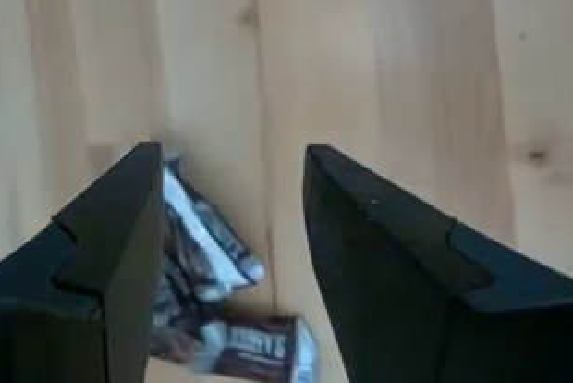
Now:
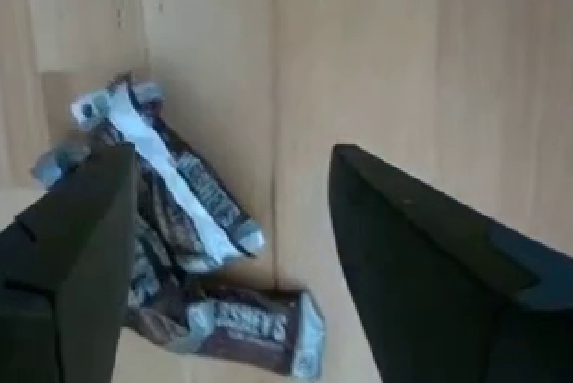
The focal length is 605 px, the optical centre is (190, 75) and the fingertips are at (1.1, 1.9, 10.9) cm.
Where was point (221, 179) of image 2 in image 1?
[228, 222]
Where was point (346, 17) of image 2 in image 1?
[314, 93]
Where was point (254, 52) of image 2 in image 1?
[248, 123]
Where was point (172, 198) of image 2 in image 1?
[190, 235]
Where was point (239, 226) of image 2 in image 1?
[243, 260]
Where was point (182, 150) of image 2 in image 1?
[197, 199]
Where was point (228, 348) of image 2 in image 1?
[237, 366]
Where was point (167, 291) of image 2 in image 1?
[187, 313]
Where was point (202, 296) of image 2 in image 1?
[215, 318]
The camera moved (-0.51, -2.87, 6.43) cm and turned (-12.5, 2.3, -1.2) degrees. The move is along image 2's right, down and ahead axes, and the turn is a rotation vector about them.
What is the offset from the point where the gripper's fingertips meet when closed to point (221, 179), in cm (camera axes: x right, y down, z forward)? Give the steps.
Same point in image 1: (228, 222)
Lens distortion: small
Without the rotation = (228, 222) rotated by (12.5, -2.3, 1.2) degrees = (201, 88)
Parallax in y = 88 − 179 = -91 px
Pixels from centre = 88 − 75 = 13 px
Depth = (focal length × move down − pixels from centre × move ahead) / parallax = (605 × (-2.87) − 13 × 6.43) / (-91) = (-1736.35 − 83.59) / (-91) = -1819.94 / (-91) = 20.0 cm
Right of the camera = (x − centre x) × depth / focal length = (221 − 190) × 20.0 / 605 = 1.0 cm
Down from the camera = (y − centre y) × depth / focal length = (179 − 75) × 20.0 / 605 = 3.4 cm
Offset = (right, down, depth) − fingertips = (1.0, 3.4, 20.0) − (1.1, 1.9, 10.9) = (-0.1, 1.5, 9.1) cm
Between the fingers? no
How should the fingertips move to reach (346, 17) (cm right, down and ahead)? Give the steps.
Same point in image 1: (314, 93)
Lens distortion: small
Without the rotation = (314, 93) rotated by (12.5, -2.3, 1.2) degrees = (292, -38)
Parallax in y = -38 − 17 = -55 px
Pixels from centre = -38 − 75 = -113 px
Depth = (focal length × move down − pixels from centre × move ahead) / parallax = (605 × (-2.87) − (-113) × 6.43) / (-55) = (-1736.35 − (-726.59)) / (-55) = -1009.76 / (-55) = 18.4 cm
Right of the camera = (x − centre x) × depth / focal length = (346 − 190) × 18.4 / 605 = 4.7 cm
Down from the camera = (y − centre y) × depth / focal length = (17 − 75) × 18.4 / 605 = -1.8 cm
Offset = (right, down, depth) − fingertips = (4.7, -1.8, 18.4) − (1.1, 1.9, 10.9) = (3.6, -3.7, 7.5) cm
Between the fingers? no
